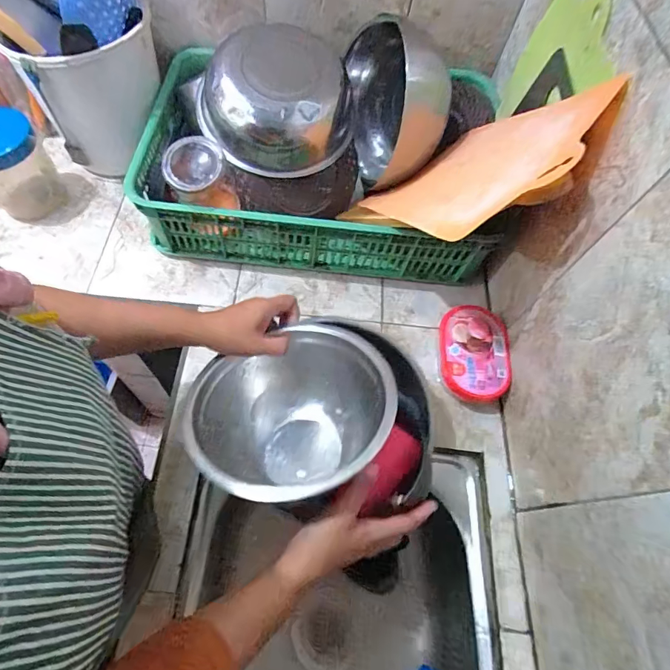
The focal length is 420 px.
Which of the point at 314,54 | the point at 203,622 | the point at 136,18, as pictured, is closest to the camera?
the point at 203,622

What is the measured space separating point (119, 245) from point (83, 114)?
0.772ft

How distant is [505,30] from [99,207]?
0.828 m

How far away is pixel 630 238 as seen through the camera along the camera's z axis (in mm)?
435

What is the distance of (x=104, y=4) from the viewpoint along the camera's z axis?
0.560 metres

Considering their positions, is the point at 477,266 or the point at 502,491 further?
the point at 477,266

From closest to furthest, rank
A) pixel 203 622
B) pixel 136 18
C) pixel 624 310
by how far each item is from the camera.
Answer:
pixel 203 622 → pixel 624 310 → pixel 136 18

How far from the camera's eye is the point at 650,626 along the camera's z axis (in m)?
0.389

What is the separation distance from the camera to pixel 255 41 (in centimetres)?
72.8

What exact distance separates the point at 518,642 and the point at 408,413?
289 millimetres

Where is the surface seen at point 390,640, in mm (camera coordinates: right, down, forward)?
(74, 435, 649)

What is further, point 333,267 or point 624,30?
point 333,267

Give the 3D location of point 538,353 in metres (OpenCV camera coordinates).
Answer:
(0.261, 0.019, 0.586)

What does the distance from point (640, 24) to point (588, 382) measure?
14.68 inches

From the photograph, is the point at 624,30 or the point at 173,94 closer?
the point at 624,30

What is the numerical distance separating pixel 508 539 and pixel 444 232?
1.352 feet

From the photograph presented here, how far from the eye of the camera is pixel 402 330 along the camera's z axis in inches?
28.13

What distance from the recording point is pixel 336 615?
2.187ft

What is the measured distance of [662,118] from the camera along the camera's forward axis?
16.06 inches

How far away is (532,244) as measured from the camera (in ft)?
2.056

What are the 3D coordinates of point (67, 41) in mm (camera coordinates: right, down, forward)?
(-396, -436, 560)

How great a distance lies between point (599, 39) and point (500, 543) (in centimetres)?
63.5

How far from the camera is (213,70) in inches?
24.18
